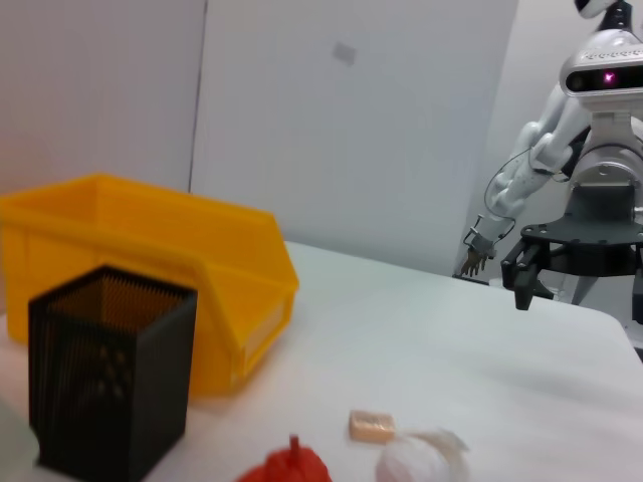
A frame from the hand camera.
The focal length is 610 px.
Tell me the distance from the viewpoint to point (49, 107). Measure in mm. about 555 millimeters
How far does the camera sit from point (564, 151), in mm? about 1882 millimeters
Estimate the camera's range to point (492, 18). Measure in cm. about 77.3 centimeters
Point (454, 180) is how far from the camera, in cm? about 83.9 centimeters
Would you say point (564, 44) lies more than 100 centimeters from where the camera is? yes
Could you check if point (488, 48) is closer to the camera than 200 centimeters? yes
